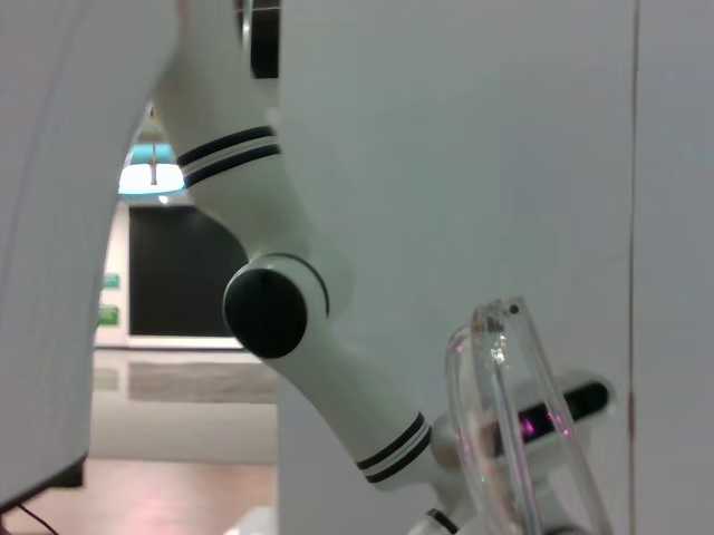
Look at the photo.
1. Give me the range from the camera to the spot at (602, 88). (in cm)
68.2 cm
2. Could you estimate how far the spot at (460, 26) is from the camera? (in cm)
71.2 cm
3. Estimate depth: the spot at (123, 498). (in cm)
283.6 cm
4. Please identify which of the spot at (558, 38) and the spot at (117, 404) is nearest the camera.
The spot at (558, 38)
5. Q: distance between the spot at (602, 88) and the spot at (459, 327)? (in cm)
28.2 cm
6. What's the as-the-crow-flies distance from the spot at (123, 498) to the spot at (558, 38)? (in cm)
273.2 cm
7. distance from camera to the spot at (416, 76)? (in cm)
72.3 cm
8. Say the depth of the spot at (459, 327). (in cm)
72.0 cm
